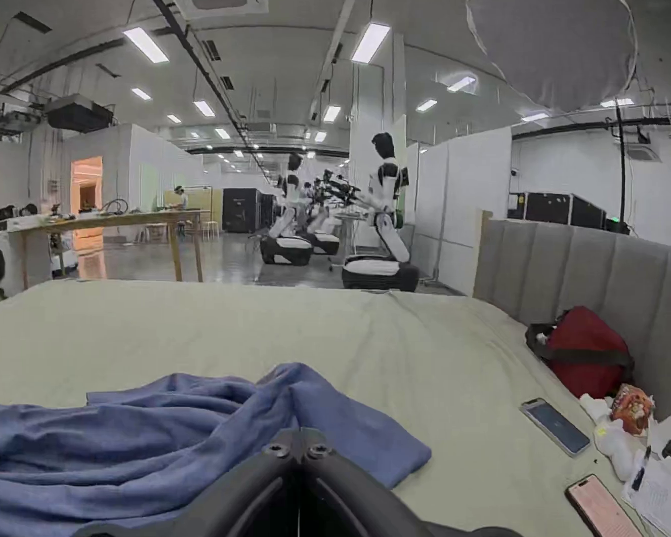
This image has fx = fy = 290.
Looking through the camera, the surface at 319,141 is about 26.4 feet away.
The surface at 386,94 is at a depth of 17.9 feet.
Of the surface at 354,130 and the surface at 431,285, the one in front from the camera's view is the surface at 431,285.
